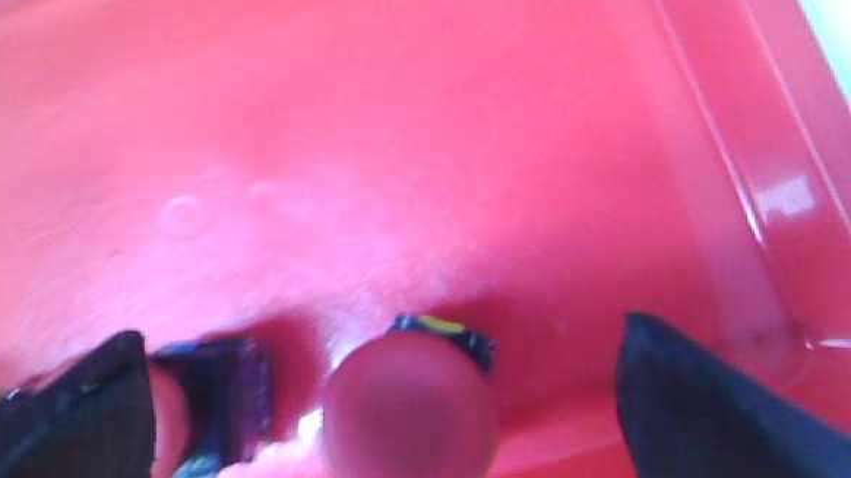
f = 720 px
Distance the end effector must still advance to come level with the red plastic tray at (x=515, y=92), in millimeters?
130 mm
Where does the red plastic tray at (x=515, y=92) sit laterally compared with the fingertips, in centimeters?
4.0 cm to the right
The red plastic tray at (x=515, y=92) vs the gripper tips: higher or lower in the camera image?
higher
